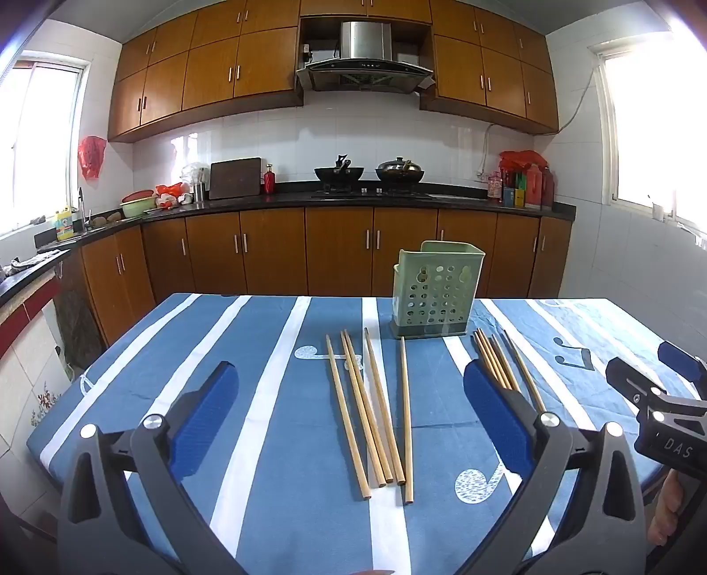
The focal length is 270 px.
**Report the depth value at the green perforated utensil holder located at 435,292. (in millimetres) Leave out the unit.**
396

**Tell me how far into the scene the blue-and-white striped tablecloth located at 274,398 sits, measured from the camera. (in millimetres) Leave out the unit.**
296

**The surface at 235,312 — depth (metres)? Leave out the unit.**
0.487

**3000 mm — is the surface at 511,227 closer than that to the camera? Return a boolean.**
True

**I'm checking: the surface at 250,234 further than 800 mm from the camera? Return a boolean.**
True

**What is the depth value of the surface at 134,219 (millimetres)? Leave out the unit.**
1349

